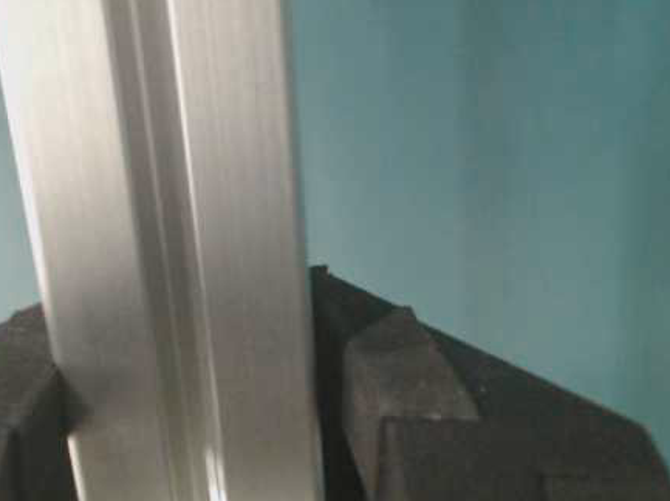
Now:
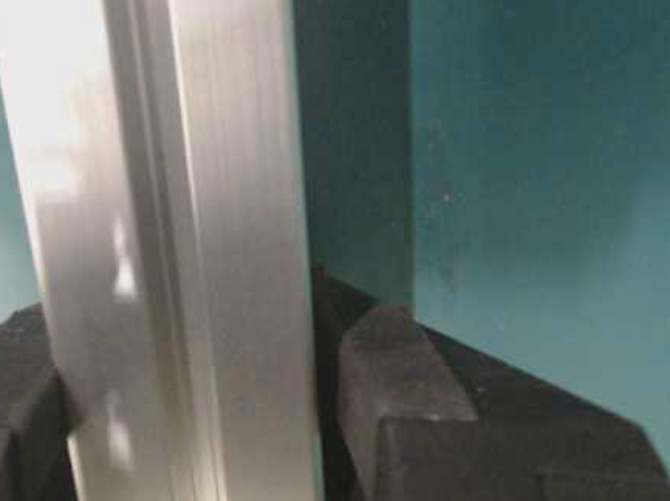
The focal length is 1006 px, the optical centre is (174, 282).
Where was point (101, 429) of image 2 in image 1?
moved
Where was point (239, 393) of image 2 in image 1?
moved
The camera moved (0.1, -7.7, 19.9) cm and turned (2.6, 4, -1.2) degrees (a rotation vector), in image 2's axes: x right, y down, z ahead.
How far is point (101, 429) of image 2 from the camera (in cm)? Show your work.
Match in image 1: it moved, so can't triangulate
Estimated depth ≈ 11.8 cm
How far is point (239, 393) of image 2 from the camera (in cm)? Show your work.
Match in image 1: it moved, so can't triangulate
Estimated depth ≈ 11.6 cm
